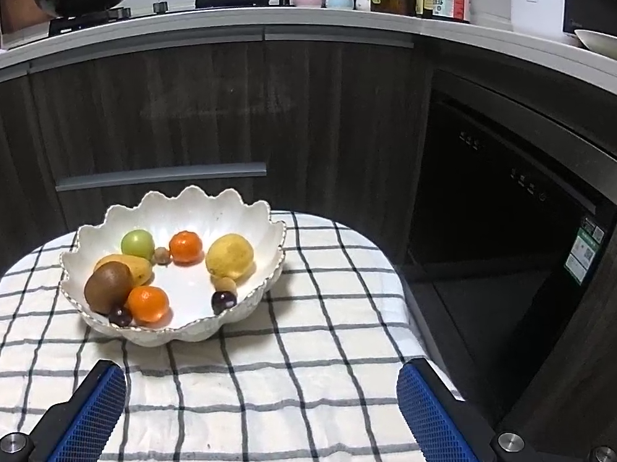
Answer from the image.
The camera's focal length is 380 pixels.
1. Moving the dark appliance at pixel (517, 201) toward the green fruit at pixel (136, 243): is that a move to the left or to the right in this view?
left
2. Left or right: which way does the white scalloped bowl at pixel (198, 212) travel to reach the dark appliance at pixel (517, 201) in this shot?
right
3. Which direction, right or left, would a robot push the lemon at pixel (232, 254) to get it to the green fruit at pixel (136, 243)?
left
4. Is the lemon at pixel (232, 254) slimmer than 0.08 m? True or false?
true
